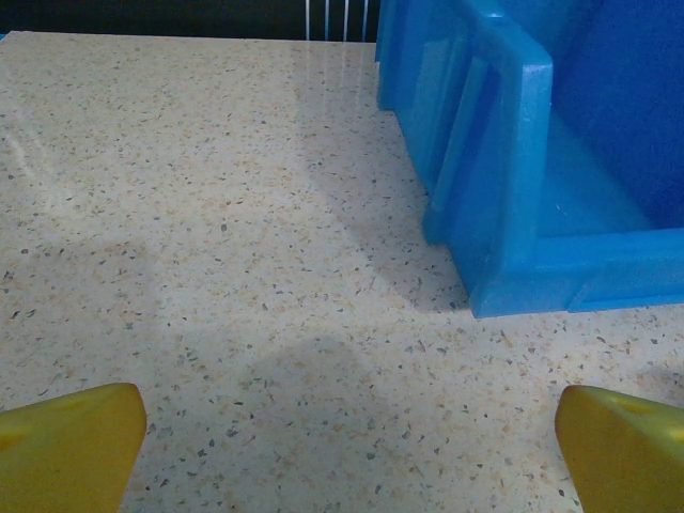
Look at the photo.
What's the range from the camera to the spot at <566, 222>? Give it in millimeters. No need to be exact.
239 mm
What is the true 3D distance from the spot at <161, 219> to the spot at <186, 215>? Give it in millimeters. No need to be exact.
13 mm
what depth is the spot at <661, 283> at
Give it in millimeters. No need to be exact.
173 mm
depth from camera for the spot at <161, 219>
Give it in millimeters. No need to be exact.
228 mm
Can you tell me which is farther away, the spot at <186, 215> or the spot at <496, 486>?
the spot at <186, 215>
